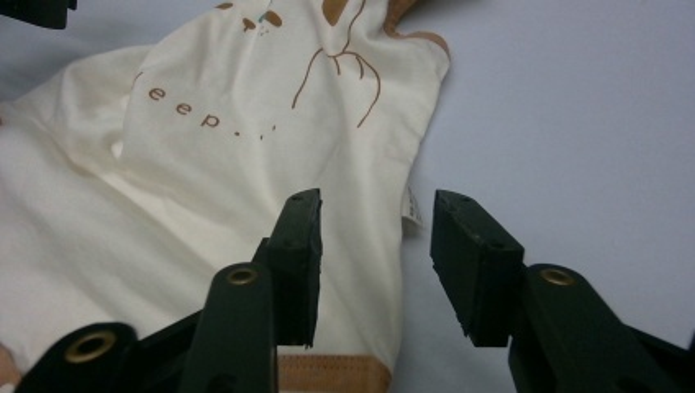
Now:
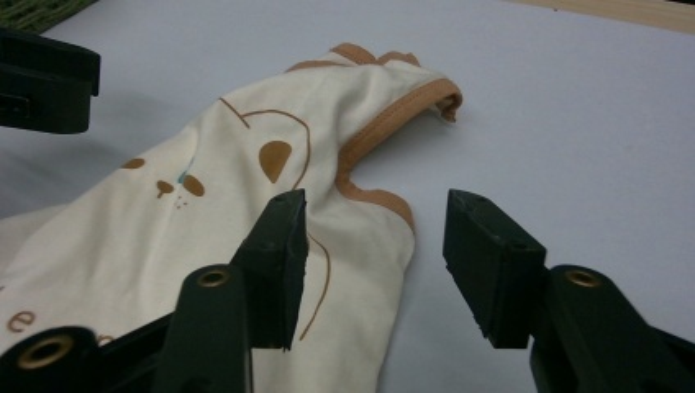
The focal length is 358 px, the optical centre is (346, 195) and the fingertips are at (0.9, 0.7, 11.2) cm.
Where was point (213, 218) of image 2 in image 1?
[289, 41]
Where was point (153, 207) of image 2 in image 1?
[241, 37]
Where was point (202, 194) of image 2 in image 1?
[280, 24]
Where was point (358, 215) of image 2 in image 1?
[404, 42]
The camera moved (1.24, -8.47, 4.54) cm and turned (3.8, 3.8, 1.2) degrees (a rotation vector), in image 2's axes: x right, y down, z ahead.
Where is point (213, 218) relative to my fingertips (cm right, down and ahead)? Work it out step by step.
In image 1: (289, 41)
Lens distortion: small
With the camera's turn undone = (289, 41) rotated by (-3.8, -3.8, -1.2) degrees = (263, 68)
Parallax in y = 68 − 218 = -150 px
Pixels from centre = 68 − 195 = -127 px
Depth = (focal length × move down − pixels from centre × move ahead) / parallax = (358 × (-8.47) − (-127) × 4.54) / (-150) = (-3032.26 − (-576.58)) / (-150) = -2455.68 / (-150) = 16.4 cm
Right of the camera = (x − centre x) × depth / focal length = (213 − 346) × 16.4 / 358 = -6.1 cm
Down from the camera = (y − centre y) × depth / focal length = (218 − 195) × 16.4 / 358 = 1.1 cm
Offset = (right, down, depth) − fingertips = (-6.1, 1.1, 16.4) − (0.9, 0.7, 11.2) = (-7.0, 0.4, 5.2) cm
Between the fingers? no
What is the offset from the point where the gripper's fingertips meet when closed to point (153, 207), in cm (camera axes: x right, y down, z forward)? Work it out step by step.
In image 1: (241, 37)
Lens distortion: small
With the camera's turn undone = (241, 37) rotated by (-3.8, -3.8, -1.2) degrees = (215, 64)
Parallax in y = 64 − 207 = -143 px
Pixels from centre = 64 − 195 = -131 px
Depth = (focal length × move down − pixels from centre × move ahead) / parallax = (358 × (-8.47) − (-131) × 4.54) / (-143) = (-3032.26 − (-594.74)) / (-143) = -2437.52 / (-143) = 17.0 cm
Right of the camera = (x − centre x) × depth / focal length = (153 − 346) × 17.0 / 358 = -9.2 cm
Down from the camera = (y − centre y) × depth / focal length = (207 − 195) × 17.0 / 358 = 0.6 cm
Offset = (right, down, depth) − fingertips = (-9.2, 0.6, 17.0) − (0.9, 0.7, 11.2) = (-10.1, -0.1, 5.8) cm
Between the fingers? no
